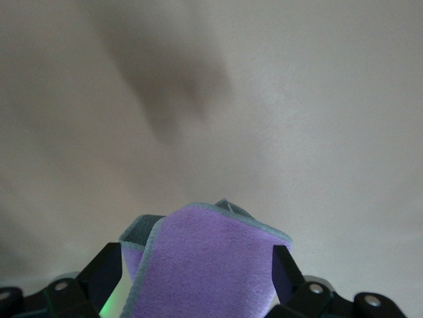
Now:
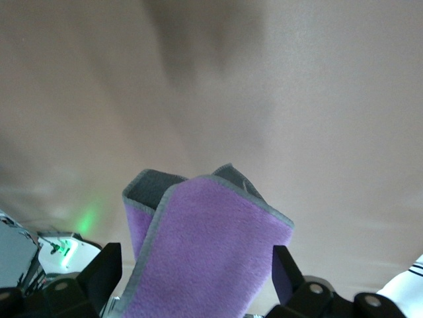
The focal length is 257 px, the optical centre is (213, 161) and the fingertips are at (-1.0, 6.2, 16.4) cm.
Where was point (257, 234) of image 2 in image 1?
[251, 250]
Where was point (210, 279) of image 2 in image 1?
[208, 301]
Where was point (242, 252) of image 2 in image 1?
[238, 270]
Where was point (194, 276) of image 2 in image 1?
[190, 299]
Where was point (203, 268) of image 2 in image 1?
[199, 291]
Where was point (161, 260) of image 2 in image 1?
[155, 287]
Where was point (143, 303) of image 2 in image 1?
out of view
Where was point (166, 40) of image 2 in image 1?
[146, 103]
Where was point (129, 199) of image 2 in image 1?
[125, 242]
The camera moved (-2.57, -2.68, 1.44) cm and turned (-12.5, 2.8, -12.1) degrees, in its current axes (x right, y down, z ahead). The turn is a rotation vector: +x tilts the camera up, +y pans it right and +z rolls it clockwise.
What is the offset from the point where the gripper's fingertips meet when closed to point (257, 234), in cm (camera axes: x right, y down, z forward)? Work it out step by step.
In image 1: (251, 250)
Lens distortion: small
Without the rotation = (251, 250) rotated by (12.5, -2.8, 12.1) degrees = (224, 195)
Parallax in y = 195 - 234 = -39 px
Pixels from centre = 195 - 161 = 34 px
Depth = (focal length * move down - pixels from centre * move ahead) / parallax = (257 * (-2.68) - 34 * 1.44) / (-39) = (-688.76 - 48.96) / (-39) = -737.72 / (-39) = 18.9 cm
Right of the camera = (x - centre x) * depth / focal length = (257 - 213) * 18.9 / 257 = 3.2 cm
Down from the camera = (y - centre y) * depth / focal length = (234 - 161) * 18.9 / 257 = 5.4 cm
From the fingertips = (right, down, depth) - fingertips = (3.2, 5.4, 18.9) - (-1.0, 6.2, 16.4) = (4.2, -0.8, 2.5) cm
Is that point where the fingertips would close? no
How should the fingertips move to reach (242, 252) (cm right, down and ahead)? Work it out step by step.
In image 1: (238, 270)
Lens distortion: small
Without the rotation = (238, 270) rotated by (12.5, -2.8, 12.1) degrees = (208, 210)
Parallax in y = 210 - 252 = -42 px
Pixels from centre = 210 - 161 = 49 px
Depth = (focal length * move down - pixels from centre * move ahead) / parallax = (257 * (-2.68) - 49 * 1.44) / (-42) = (-688.76 - 70.56) / (-42) = -759.32 / (-42) = 18.1 cm
Right of the camera = (x - centre x) * depth / focal length = (242 - 213) * 18.1 / 257 = 2.0 cm
Down from the camera = (y - centre y) * depth / focal length = (252 - 161) * 18.1 / 257 = 6.4 cm
From the fingertips = (right, down, depth) - fingertips = (2.0, 6.4, 18.1) - (-1.0, 6.2, 16.4) = (3.0, 0.2, 1.7) cm
Is that point where the fingertips would close? no
